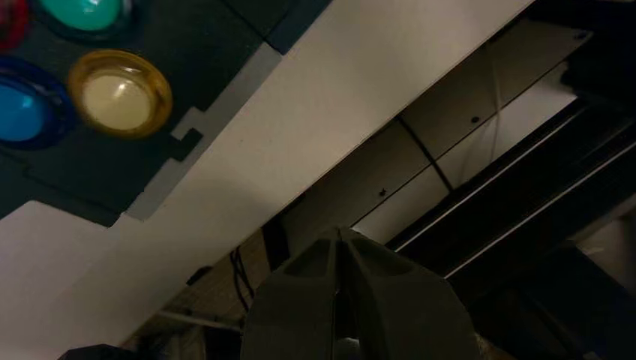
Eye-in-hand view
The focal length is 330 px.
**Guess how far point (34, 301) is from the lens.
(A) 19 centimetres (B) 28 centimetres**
B

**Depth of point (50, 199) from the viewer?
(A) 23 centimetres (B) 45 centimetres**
A

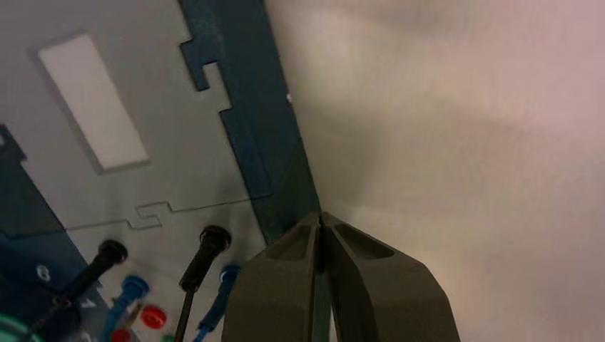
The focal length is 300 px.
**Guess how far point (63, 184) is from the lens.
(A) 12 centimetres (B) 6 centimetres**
A

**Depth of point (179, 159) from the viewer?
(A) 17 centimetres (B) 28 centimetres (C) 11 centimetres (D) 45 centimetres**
C

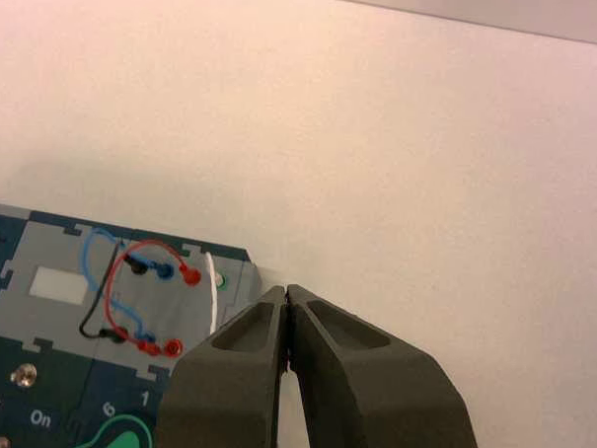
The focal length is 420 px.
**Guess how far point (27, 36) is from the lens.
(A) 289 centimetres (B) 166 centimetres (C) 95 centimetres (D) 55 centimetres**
D

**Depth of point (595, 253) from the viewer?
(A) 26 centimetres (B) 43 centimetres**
B

